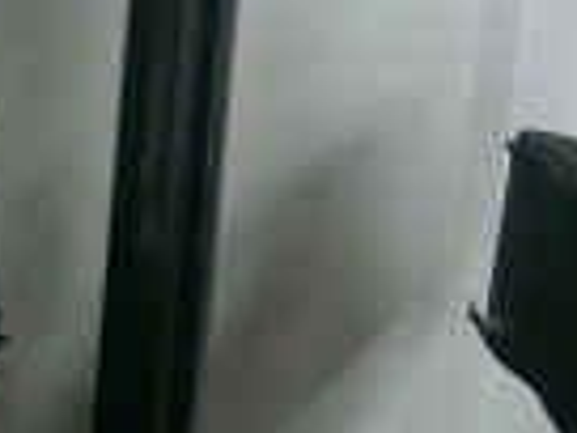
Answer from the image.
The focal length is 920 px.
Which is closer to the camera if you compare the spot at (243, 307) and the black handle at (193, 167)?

The black handle at (193, 167).

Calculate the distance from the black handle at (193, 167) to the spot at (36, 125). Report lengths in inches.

Approx. 1.9in.

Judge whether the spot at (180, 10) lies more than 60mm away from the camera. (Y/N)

Y.

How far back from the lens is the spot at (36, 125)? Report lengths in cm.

Approx. 12.5cm.

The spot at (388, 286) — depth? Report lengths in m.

Approx. 0.143m.

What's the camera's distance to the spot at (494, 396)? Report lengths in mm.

Approx. 142mm.

